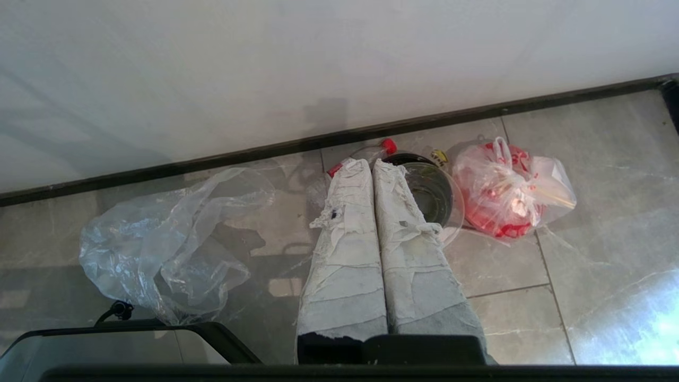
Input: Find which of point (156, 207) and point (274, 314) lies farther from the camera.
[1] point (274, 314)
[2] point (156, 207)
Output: 1
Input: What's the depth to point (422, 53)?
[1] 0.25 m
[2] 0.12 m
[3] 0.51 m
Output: 3
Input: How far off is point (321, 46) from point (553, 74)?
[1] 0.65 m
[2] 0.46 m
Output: 2
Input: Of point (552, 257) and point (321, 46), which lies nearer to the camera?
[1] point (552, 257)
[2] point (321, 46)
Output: 2
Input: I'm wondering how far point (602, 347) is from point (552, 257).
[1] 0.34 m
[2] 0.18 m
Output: 2
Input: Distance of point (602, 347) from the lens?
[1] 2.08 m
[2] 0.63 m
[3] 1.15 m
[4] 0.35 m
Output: 2
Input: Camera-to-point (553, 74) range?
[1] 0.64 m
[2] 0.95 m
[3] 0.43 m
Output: 1
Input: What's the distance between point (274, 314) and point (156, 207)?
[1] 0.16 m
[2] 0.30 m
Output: 2
